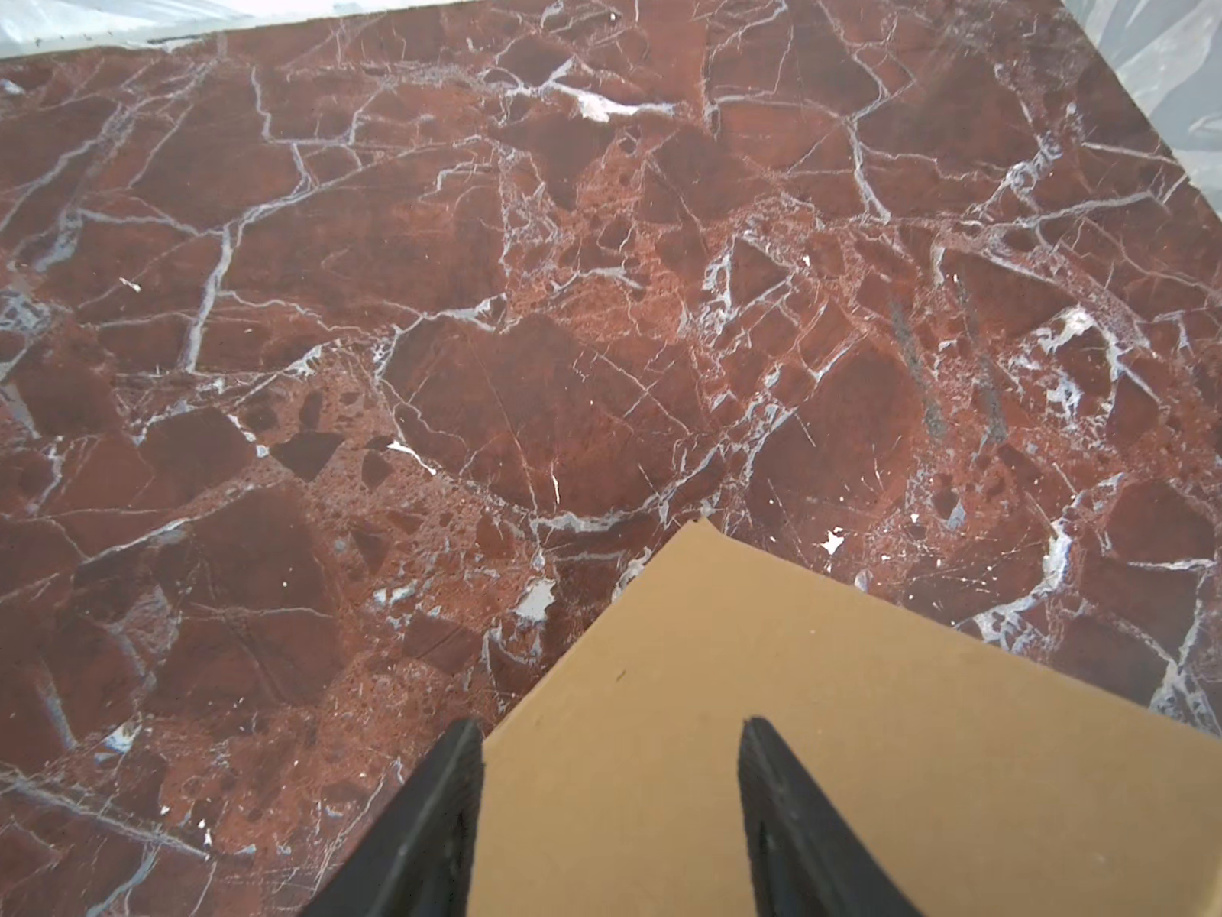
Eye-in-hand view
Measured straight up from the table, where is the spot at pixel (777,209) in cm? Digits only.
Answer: 0.0
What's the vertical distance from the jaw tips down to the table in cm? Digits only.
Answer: 15.1
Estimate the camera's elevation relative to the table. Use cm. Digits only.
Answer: 25.6
